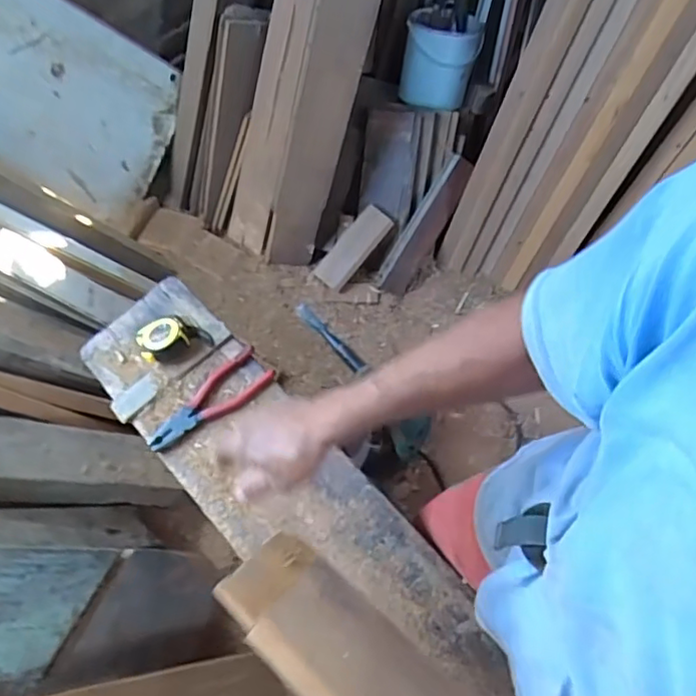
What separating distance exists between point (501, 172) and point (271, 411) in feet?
3.454

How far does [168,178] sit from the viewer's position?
5.040 feet

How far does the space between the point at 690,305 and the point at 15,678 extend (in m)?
0.831

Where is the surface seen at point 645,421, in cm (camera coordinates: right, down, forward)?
(14.3, 3.5, 29.3)

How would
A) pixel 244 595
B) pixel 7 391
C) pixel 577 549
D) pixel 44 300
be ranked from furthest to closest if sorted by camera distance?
pixel 44 300 → pixel 7 391 → pixel 244 595 → pixel 577 549

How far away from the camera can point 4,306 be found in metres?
1.056

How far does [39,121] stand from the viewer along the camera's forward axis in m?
1.217

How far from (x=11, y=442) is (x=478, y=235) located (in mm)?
1113

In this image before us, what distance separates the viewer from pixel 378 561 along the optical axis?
2.449 ft

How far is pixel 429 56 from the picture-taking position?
1.339 m

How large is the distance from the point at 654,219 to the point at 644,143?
109.8 cm

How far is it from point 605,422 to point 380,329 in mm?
1155

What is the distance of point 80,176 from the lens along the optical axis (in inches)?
52.83

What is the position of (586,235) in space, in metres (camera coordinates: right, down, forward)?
(0.541, -0.255, 1.378)

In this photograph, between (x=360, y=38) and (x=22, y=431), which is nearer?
(x=22, y=431)

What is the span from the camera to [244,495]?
57.8 centimetres

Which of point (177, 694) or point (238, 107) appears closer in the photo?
point (177, 694)

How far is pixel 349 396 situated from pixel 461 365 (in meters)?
0.102

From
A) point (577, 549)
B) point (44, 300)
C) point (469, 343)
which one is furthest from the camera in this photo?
point (44, 300)

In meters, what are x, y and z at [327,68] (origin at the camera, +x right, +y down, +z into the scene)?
(-0.042, -0.581, 1.242)

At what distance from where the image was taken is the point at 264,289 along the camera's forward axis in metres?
1.464

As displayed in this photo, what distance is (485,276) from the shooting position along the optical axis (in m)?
1.514
